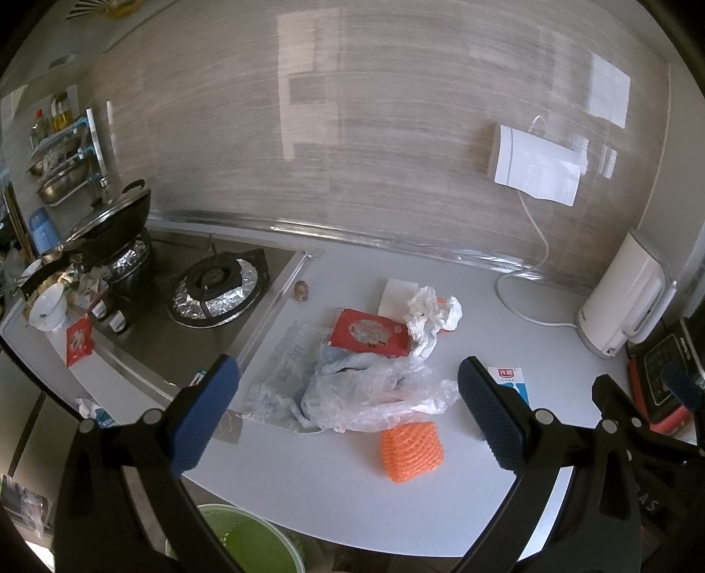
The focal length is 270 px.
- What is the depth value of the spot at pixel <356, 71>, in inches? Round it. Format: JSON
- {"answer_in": 15}
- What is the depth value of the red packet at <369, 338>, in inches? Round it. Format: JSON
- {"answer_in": 16}
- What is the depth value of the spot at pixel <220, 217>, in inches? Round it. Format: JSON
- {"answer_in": 28}
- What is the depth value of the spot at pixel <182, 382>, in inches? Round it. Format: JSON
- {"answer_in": 14}
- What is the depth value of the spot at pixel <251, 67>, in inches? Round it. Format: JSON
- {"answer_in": 16}
